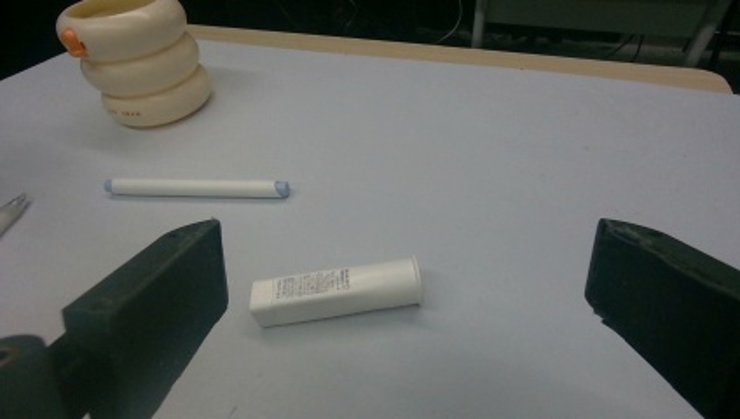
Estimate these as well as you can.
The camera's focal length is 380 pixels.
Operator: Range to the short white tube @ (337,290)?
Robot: 19.1 cm, roughly.
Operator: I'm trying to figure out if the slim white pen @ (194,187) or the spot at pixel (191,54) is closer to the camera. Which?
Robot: The slim white pen @ (194,187) sits closer.
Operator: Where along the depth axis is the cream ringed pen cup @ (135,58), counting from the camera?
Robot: I'd say 31.9 cm.
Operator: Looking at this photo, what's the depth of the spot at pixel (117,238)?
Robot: About 25.9 cm.
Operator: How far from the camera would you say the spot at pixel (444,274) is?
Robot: Close to 21.8 cm.
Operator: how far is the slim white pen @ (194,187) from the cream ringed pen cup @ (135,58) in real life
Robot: About 13.7 cm.
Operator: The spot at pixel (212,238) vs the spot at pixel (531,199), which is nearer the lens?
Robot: Closer: the spot at pixel (212,238)
